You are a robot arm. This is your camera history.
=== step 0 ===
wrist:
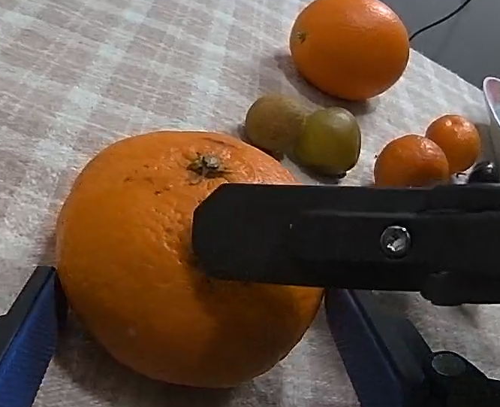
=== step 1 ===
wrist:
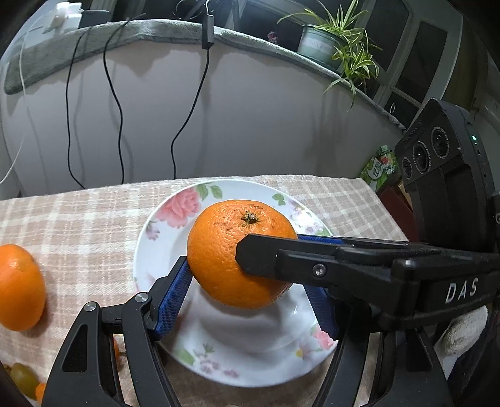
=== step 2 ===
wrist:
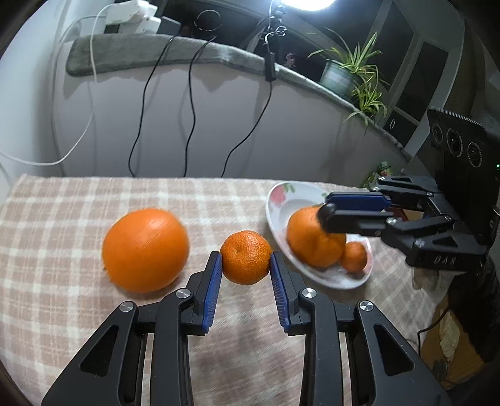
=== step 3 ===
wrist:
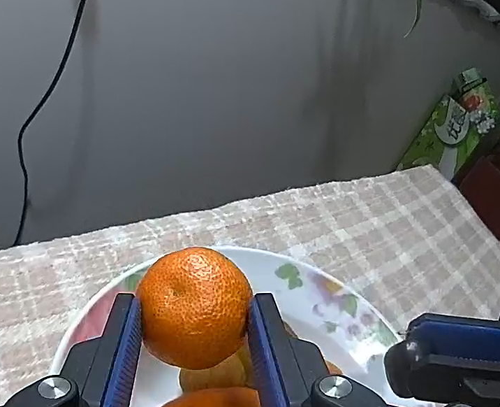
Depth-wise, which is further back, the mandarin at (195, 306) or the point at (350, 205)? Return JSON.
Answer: {"answer": "point at (350, 205)"}
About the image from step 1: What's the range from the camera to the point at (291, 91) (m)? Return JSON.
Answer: {"answer_m": 0.361}
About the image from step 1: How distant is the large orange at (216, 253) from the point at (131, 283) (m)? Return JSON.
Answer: {"answer_m": 0.090}
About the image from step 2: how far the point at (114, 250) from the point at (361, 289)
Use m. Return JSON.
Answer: {"answer_m": 0.292}
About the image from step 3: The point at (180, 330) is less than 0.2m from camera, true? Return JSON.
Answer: {"answer": true}
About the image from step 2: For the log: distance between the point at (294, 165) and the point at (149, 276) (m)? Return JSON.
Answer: {"answer_m": 0.555}
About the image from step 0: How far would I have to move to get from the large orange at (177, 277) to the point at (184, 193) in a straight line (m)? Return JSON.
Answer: {"answer_m": 0.019}
